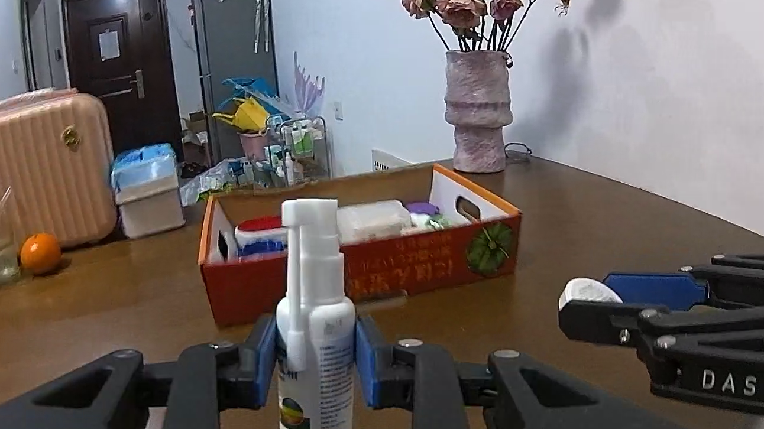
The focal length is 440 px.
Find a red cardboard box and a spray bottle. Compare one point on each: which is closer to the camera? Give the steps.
Red cardboard box: pixel (245, 288), depth ≈ 38.9 cm
Spray bottle: pixel (314, 314), depth ≈ 12.9 cm
Depths: 12.9 < 38.9
Closer to the camera: spray bottle
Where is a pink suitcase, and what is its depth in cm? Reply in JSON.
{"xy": [45, 143], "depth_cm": 55.9}
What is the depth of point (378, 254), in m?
0.404
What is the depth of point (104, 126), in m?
0.628
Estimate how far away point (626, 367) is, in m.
0.277
